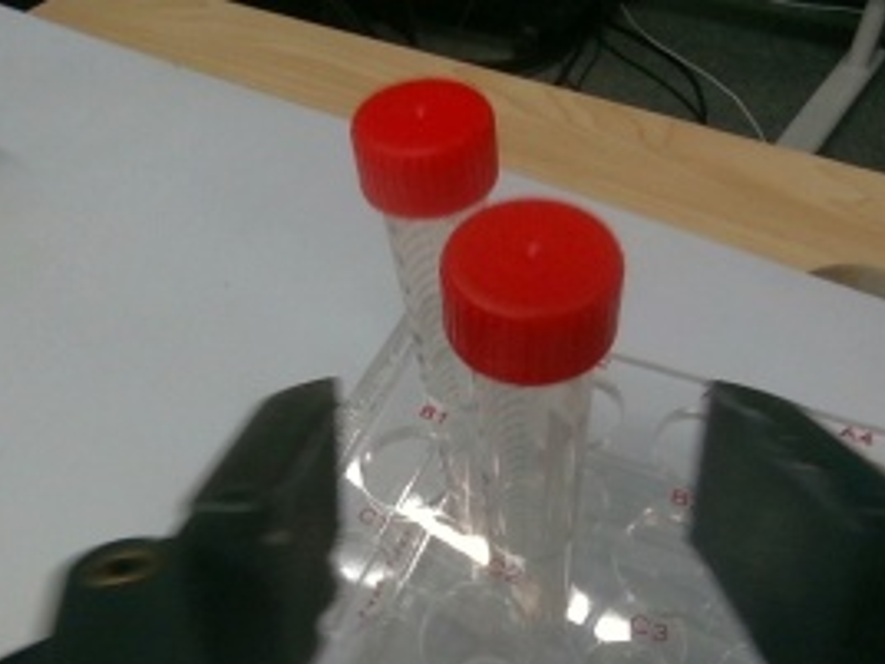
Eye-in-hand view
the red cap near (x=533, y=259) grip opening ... 0.019 m
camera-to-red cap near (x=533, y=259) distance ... 0.078 m
